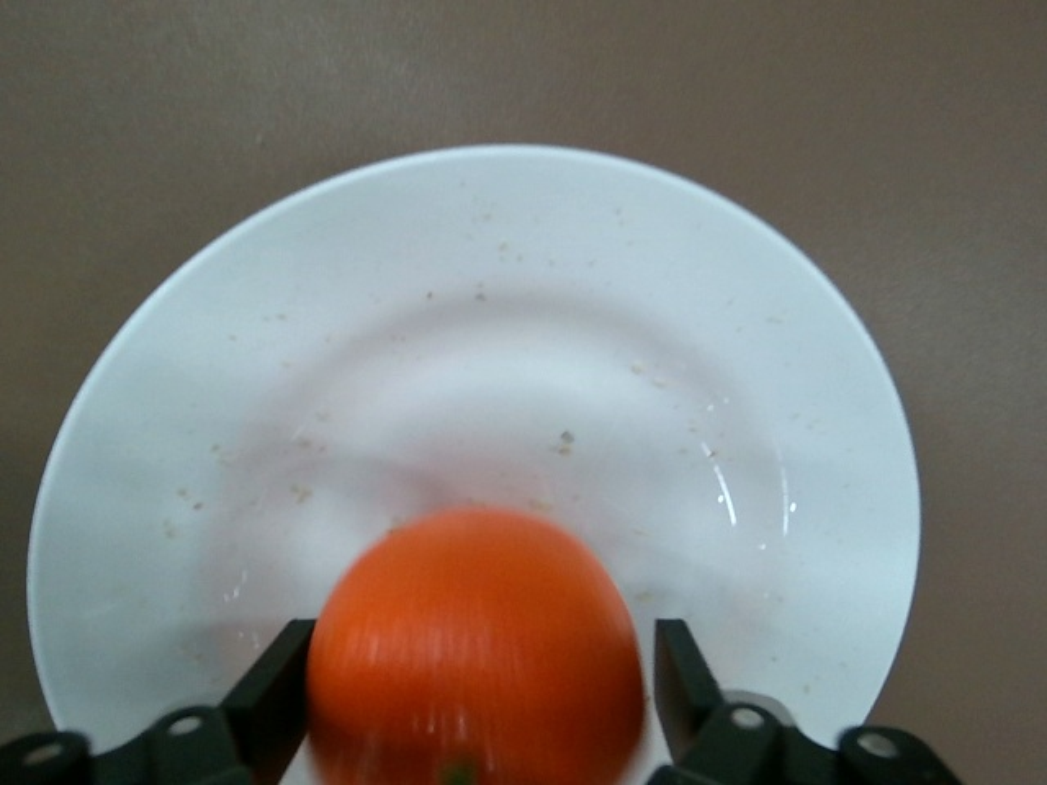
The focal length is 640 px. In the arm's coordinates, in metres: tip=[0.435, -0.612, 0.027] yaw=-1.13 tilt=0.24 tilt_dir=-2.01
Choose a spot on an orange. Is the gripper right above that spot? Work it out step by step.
Orange: pixel (475, 658)
Where the gripper would land: (478, 574)
Gap right in the picture ≈ -0.006 m
Gap up in the picture ≈ 0.026 m (measured in the arm's xy plane; from this camera angle, the point appears below the landing spot)
Picture right, in the arm's axes = (cos(yaw), sin(yaw)) = (cos(-1.13), sin(-1.13)) = (0.427, -0.904)
Picture up, in the arm's axes = (-sin(yaw), cos(yaw)) = (0.904, 0.427)
Move = gap right × picture right + gap up × picture up = -0.006 × (0.427, -0.904) + 0.026 × (0.904, 0.427) = (0.021, 0.017) m
New position = tip + move = (0.435, -0.612) + (0.021, 0.017) = (0.456, -0.595) m
Length of the move = √(0.021² + 0.017²) = 0.027 m
Lined up (within 0.02 m)? 0.027 ≥ 0.02, so no
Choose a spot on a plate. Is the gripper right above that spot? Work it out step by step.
Plate: pixel (568, 336)
Where the gripper would land: (478, 574)
Gap right in the picture ≈ 0.025 m
Gap up in the picture ≈ 0.074 m
Picture right, in the arm's axes = (cos(yaw), sin(yaw)) = (cos(-1.13), sin(-1.13)) = (0.427, -0.904)
Picture up, in the arm's axes = (-sin(yaw), cos(yaw)) = (0.904, 0.427)
Move = gap right × picture right + gap up × picture up = 0.025 × (0.427, -0.904) + 0.074 × (0.904, 0.427) = (0.078, 0.009) m
New position = tip + move = (0.435, -0.612) + (0.078, 0.009) = (0.513, -0.603) m
Length of the move = √(0.078² + 0.009²) = 0.079 m
Lined up (within 0.02 m)? 0.079 ≥ 0.02, so no
